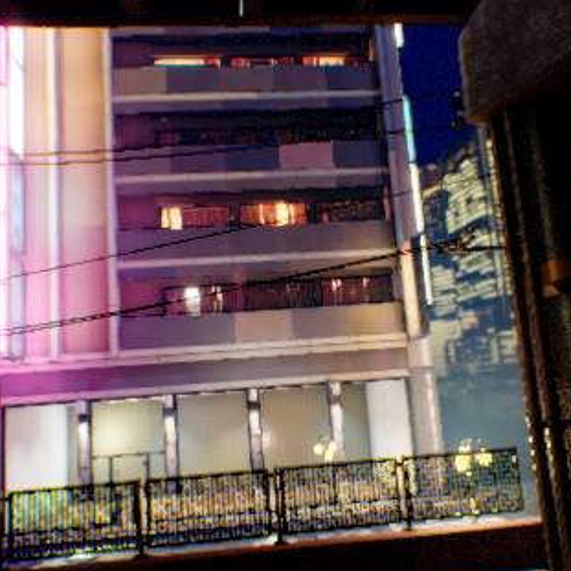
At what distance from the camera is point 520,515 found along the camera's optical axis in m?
16.6

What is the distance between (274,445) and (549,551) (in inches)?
780

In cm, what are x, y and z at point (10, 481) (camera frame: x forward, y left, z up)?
(1993, 937, -675)

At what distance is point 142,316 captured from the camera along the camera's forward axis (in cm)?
2182

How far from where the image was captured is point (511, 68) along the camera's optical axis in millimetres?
8310

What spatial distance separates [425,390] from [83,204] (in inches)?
548

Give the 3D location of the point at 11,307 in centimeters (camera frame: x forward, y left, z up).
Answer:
(1896, 869, -76)

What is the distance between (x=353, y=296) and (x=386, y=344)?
275cm

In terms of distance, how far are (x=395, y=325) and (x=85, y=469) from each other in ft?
38.5

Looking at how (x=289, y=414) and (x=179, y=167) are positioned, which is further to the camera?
(x=289, y=414)

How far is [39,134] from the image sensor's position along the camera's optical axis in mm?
21922

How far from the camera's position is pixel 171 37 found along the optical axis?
24.0 m

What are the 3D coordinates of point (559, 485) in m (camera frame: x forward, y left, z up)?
(7.92, -3.82, -2.80)

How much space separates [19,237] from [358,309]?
11.9 m

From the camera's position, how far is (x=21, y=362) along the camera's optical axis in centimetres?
1991

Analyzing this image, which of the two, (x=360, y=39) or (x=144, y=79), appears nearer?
(x=144, y=79)

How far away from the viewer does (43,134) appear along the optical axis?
2193 cm

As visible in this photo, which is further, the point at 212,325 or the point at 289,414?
the point at 289,414

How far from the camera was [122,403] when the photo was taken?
27.2 meters

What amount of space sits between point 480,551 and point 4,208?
56.5 feet

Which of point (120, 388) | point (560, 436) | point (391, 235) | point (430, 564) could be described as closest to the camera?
point (560, 436)

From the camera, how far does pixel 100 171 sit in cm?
2176

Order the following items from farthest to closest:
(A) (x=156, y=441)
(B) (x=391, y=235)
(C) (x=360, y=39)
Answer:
(A) (x=156, y=441) > (C) (x=360, y=39) > (B) (x=391, y=235)
